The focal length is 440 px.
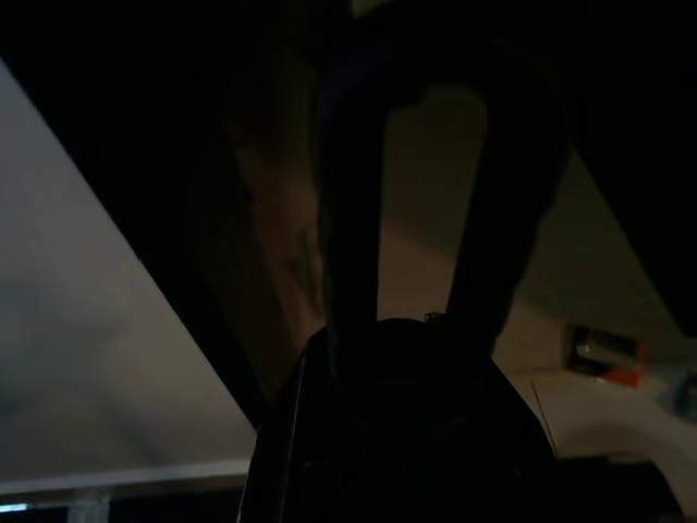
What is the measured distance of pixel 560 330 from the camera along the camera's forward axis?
85.0 cm

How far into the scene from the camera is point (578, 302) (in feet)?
2.897

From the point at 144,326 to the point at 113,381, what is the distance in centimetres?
10.6

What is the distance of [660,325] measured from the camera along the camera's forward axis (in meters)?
0.853

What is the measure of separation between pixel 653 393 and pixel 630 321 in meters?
0.139

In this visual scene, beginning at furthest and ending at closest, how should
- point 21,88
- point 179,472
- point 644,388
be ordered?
1. point 644,388
2. point 179,472
3. point 21,88

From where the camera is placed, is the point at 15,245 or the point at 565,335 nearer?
the point at 15,245

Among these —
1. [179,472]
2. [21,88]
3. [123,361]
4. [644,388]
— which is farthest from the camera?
[644,388]

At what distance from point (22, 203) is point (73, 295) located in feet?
0.277

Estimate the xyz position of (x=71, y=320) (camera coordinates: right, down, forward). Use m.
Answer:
(-0.200, 0.047, 0.321)

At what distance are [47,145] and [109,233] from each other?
6.1 centimetres

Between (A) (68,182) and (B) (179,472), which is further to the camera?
(B) (179,472)

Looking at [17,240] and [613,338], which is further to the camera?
[613,338]

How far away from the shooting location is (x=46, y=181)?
0.228 metres

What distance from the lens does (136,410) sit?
1.472 feet

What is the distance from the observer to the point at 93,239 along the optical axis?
0.262m

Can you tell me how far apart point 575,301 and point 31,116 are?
929 millimetres

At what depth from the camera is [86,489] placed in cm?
64.0

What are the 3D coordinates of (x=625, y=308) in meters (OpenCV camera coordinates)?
(0.562, 0.103, 0.874)

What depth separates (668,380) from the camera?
0.798 meters

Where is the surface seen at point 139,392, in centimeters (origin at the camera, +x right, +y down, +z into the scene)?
(-19.6, 12.9, 41.9)

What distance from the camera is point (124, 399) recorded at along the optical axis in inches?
16.82

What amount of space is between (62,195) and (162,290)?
3.48 inches
